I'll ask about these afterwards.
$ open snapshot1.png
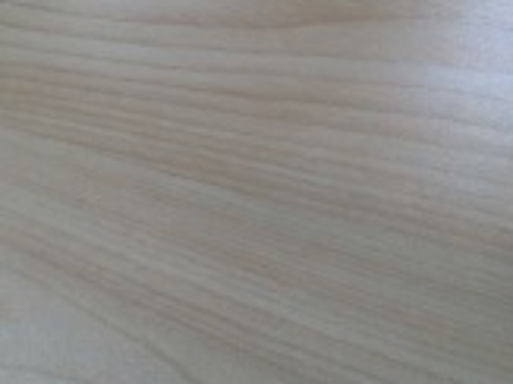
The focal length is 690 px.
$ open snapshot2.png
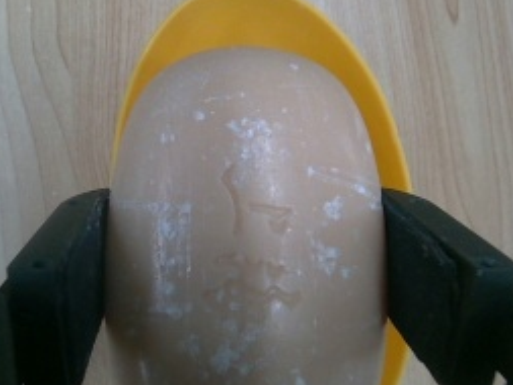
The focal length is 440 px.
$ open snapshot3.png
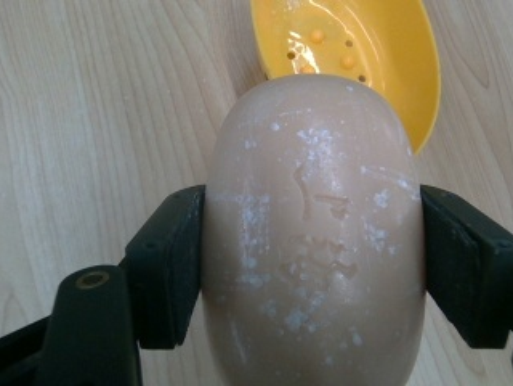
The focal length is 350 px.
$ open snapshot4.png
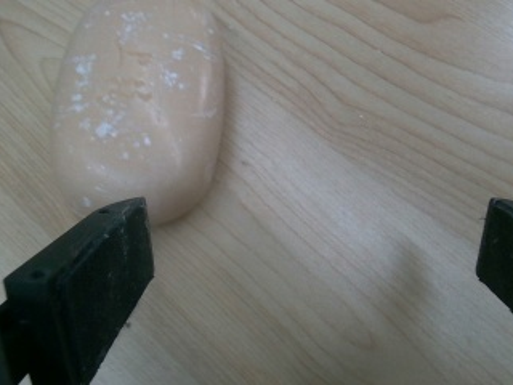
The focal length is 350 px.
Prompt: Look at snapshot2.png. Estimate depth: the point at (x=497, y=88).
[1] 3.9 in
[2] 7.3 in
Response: [2]

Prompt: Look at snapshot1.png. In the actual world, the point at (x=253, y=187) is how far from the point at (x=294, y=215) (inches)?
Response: 0.5 in.

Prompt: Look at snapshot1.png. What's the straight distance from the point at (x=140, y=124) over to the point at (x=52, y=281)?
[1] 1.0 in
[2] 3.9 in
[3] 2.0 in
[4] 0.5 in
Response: [3]

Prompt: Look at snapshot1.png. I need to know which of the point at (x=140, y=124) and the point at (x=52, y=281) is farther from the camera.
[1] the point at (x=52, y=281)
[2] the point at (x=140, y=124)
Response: [2]

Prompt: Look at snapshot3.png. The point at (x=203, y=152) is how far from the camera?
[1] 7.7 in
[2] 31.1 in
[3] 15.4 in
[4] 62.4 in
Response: [1]

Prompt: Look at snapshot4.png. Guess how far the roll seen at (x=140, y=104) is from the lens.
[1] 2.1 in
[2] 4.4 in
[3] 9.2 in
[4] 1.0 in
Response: [2]

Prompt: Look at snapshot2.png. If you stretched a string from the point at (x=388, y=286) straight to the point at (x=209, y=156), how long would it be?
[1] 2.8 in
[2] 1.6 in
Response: [2]

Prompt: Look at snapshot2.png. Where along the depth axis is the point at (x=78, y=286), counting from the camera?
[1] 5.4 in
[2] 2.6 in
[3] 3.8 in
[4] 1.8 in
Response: [2]

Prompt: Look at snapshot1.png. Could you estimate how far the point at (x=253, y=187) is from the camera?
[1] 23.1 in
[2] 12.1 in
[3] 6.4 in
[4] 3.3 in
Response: [3]

